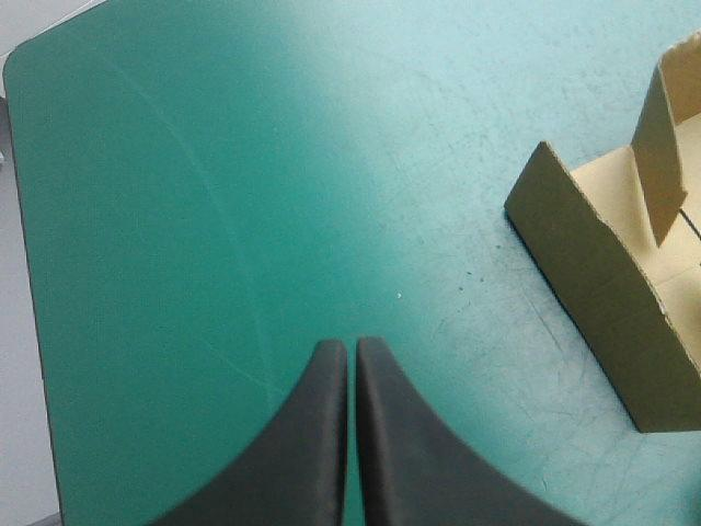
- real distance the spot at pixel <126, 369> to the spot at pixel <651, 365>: 39 cm
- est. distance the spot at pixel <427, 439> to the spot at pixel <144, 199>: 49 cm
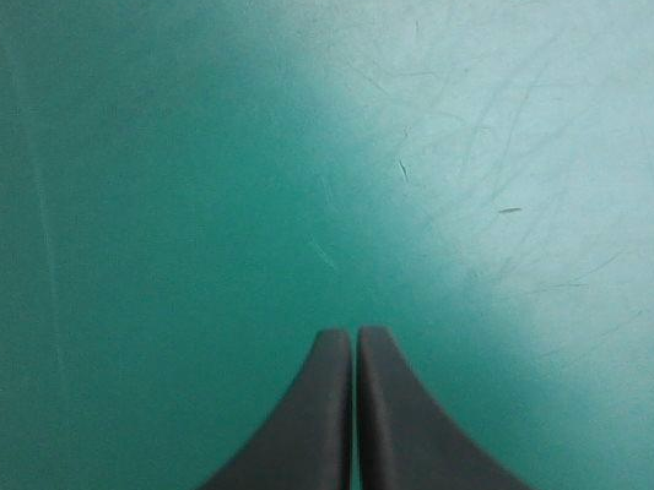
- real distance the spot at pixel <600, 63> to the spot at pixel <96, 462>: 30 cm
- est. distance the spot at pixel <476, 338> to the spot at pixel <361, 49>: 15 cm
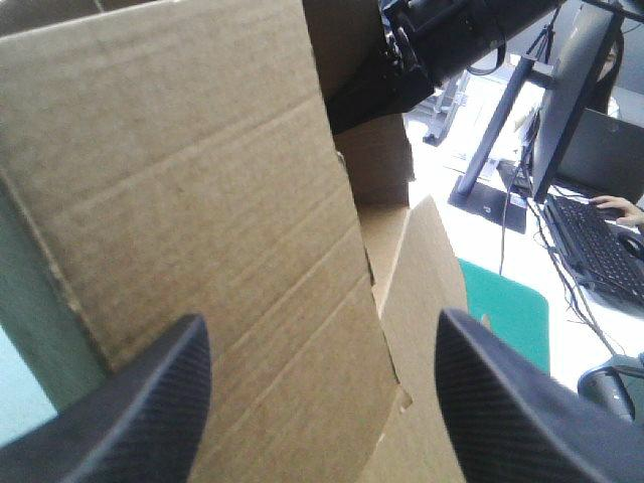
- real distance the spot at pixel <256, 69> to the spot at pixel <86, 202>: 6 cm
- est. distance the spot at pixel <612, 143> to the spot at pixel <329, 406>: 139 cm
